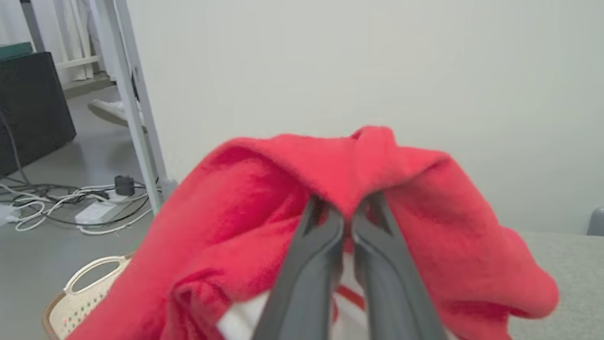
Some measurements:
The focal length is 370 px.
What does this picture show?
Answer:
A grey two-fingered gripper is holding up a piece of red cloth in front of a plain pale panel, with cables on the floor and part of a light-coloured basket to the left.
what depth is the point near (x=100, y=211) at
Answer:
Estimated at 135 centimeters.
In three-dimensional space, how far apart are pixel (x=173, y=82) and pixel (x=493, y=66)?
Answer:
Somewhere around 67 centimeters.
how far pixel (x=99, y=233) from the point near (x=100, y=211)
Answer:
Close to 11 centimeters.
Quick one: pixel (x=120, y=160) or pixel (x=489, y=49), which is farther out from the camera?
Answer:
Looks like pixel (x=120, y=160).
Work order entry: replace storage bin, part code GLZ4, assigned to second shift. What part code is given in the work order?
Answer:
GLZ4
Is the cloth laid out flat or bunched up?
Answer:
Bunched up
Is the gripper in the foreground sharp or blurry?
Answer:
Somewhat blurry
